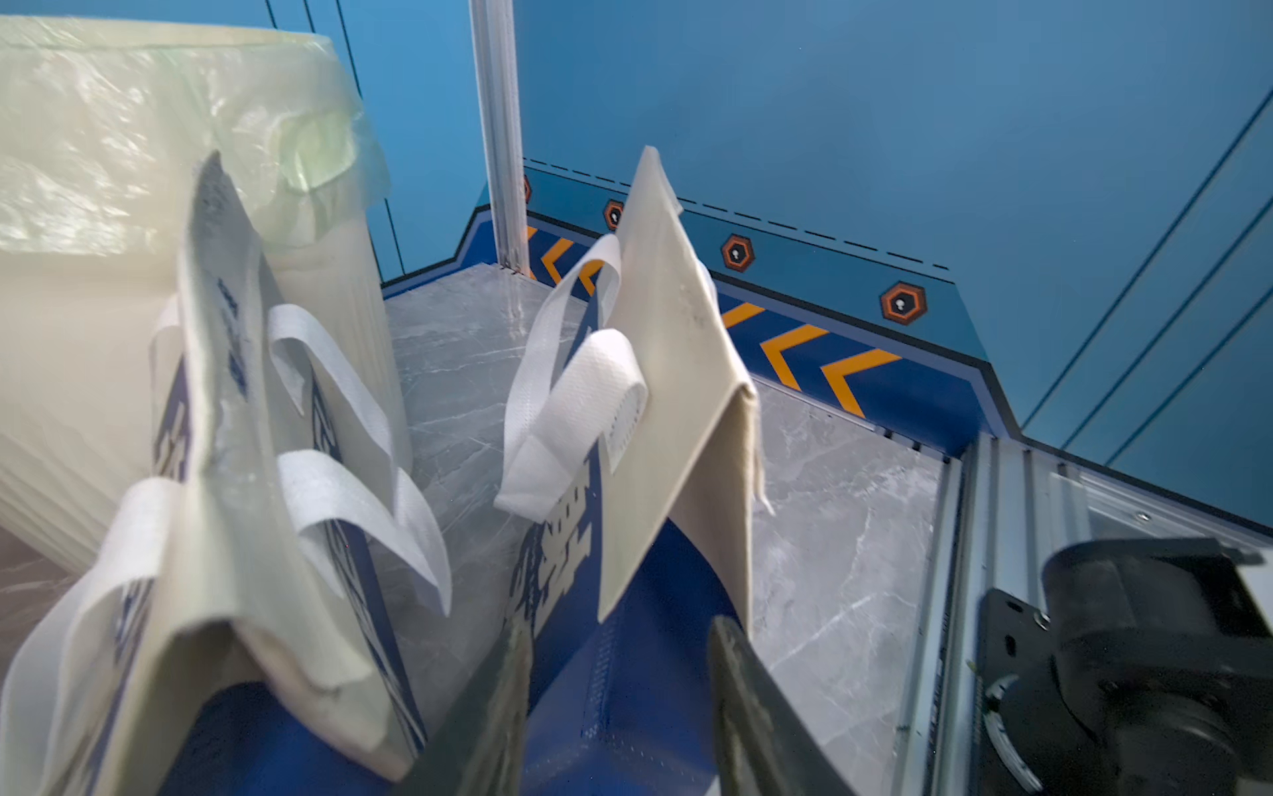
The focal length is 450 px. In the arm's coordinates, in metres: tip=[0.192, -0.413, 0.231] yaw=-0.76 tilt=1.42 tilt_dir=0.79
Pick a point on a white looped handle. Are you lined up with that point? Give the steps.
White looped handle: at (559, 416)
Where the gripper would land, going straight down: below the picture
Gap right in the picture ≈ -0.023 m
Gap up in the picture ≈ 0.078 m
Picture right, in the arm's axes = (cos(yaw), sin(yaw)) = (cos(-0.76), sin(-0.76)) = (0.725, -0.689)
Picture up, in the arm's axes = (-sin(yaw), cos(yaw)) = (0.689, 0.725)
Move = gap right * picture right + gap up * picture up = -0.023 * (0.725, -0.689) + 0.078 * (0.689, 0.725) = (0.037, 0.072) m
Goal = tip + move = (0.192, -0.413) + (0.037, 0.072) = (0.229, -0.341) m
Distance to move = sqrt(0.037^2 + 0.072^2) = 0.081 m
Lined up (within 0.02 m)? 0.081 >= 0.02, so no
